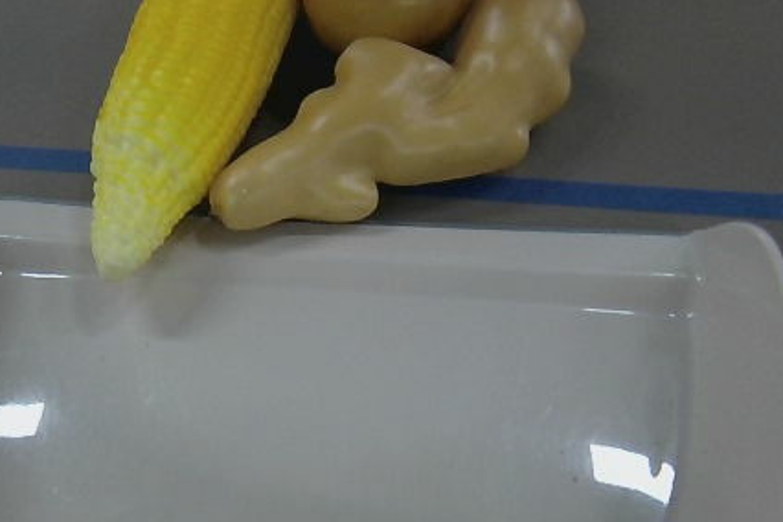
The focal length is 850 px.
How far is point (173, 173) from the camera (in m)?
0.238
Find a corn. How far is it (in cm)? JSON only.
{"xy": [215, 17], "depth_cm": 25.0}
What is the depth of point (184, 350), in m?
0.245
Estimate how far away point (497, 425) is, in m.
0.227
